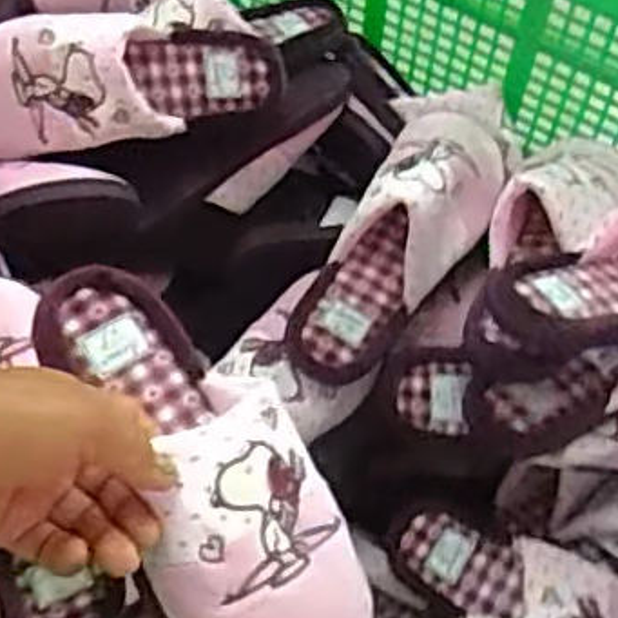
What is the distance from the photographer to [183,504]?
1.584 ft

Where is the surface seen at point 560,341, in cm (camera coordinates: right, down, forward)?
(16.0, 2.1, 64.9)

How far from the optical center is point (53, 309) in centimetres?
54.6

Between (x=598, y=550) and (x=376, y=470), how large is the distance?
235mm

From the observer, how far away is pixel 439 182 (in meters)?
0.750

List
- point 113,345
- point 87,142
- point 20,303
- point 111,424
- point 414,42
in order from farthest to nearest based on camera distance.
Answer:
1. point 414,42
2. point 87,142
3. point 20,303
4. point 113,345
5. point 111,424

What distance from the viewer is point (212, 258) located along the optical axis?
0.849 meters

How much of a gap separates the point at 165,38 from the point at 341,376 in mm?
283

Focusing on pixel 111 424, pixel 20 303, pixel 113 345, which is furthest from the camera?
pixel 20 303

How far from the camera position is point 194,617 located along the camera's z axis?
483 mm

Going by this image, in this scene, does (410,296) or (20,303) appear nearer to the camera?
(20,303)

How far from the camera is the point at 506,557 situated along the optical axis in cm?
76.3

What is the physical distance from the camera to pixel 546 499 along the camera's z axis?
84.2cm

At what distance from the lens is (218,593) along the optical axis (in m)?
0.485

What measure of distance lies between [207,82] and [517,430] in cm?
34.3

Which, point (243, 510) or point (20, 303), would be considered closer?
point (243, 510)

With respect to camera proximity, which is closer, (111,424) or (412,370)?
(111,424)

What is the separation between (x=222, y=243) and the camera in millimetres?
838

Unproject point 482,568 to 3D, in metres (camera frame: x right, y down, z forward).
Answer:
(0.129, 0.191, 0.765)

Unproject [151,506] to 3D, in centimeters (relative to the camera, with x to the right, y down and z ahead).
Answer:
(-7.3, 9.1, 48.1)

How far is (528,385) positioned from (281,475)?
0.867ft

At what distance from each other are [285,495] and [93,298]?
14.9 cm

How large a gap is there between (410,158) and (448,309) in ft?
0.423
